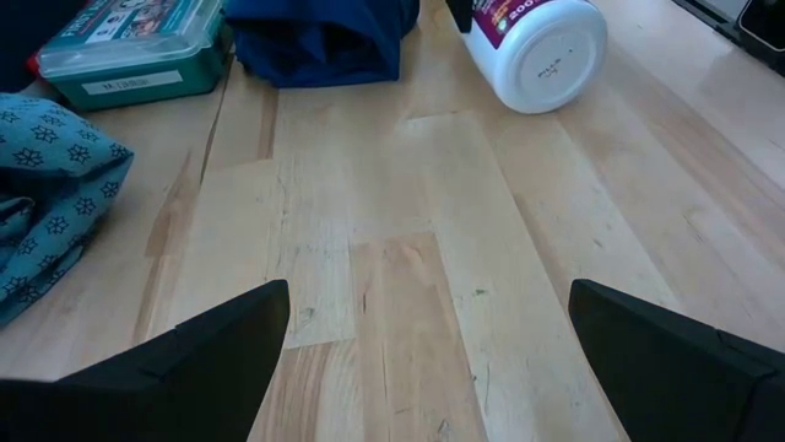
The horizontal and vertical correction to target the white pill bottle is six centimetres right and seven centimetres up.
Relative to the gripper, the cloth near 312,43 is on the left.
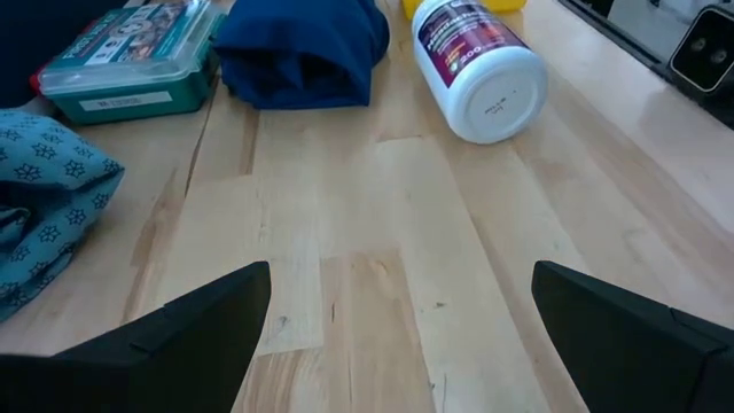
The horizontal and vertical correction to target the white pill bottle is six centimetres right and six centimetres up.
Relative to the gripper, the cloth near 299,47 is on the left.
